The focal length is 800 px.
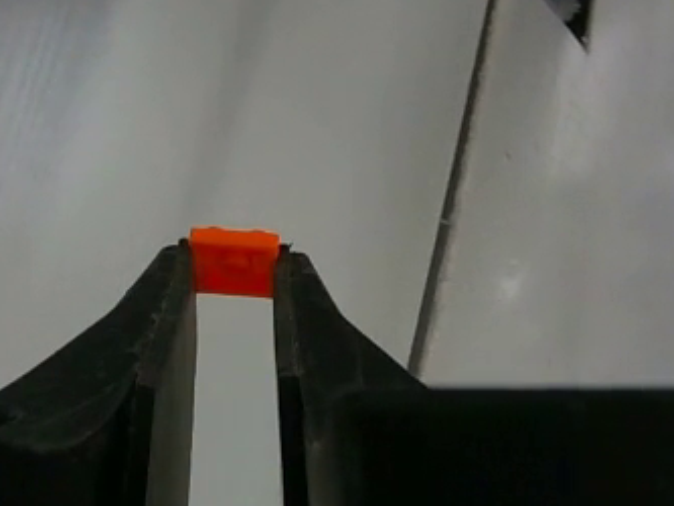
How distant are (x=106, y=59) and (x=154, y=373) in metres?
0.23

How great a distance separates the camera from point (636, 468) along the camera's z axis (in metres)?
0.03

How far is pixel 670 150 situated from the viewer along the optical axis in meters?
0.77

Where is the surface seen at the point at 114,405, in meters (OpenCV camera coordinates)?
(-0.022, 0.015, 0.079)

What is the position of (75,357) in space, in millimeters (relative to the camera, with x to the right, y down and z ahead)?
(-31, 12, 93)

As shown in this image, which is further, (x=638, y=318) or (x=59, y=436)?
(x=638, y=318)

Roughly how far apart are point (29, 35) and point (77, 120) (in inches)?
1.41

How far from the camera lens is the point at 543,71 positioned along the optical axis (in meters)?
0.56

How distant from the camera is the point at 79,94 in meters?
0.29

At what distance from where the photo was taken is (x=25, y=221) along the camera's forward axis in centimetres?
27.6

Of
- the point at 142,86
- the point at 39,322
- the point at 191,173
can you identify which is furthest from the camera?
the point at 191,173

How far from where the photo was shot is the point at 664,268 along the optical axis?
0.76 m

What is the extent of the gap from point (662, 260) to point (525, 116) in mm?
294

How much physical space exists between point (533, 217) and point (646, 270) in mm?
223

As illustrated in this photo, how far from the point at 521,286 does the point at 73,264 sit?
34.0 centimetres

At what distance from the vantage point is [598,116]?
2.085 ft

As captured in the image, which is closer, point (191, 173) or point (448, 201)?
point (191, 173)

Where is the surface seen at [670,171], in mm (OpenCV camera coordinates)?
(313, -78, 767)

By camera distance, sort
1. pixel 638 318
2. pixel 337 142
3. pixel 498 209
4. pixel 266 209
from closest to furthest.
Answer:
1. pixel 266 209
2. pixel 337 142
3. pixel 498 209
4. pixel 638 318

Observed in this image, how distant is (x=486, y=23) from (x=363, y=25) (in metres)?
0.13

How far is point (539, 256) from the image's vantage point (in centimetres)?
56.8

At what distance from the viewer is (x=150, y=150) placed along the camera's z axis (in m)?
0.32

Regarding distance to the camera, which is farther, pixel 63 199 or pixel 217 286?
pixel 63 199
